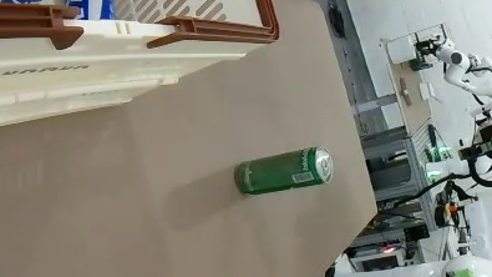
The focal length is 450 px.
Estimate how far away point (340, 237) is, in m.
1.005
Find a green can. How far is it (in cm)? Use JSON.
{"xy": [307, 167], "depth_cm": 62.6}
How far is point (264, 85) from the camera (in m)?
0.829
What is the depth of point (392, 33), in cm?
424.5
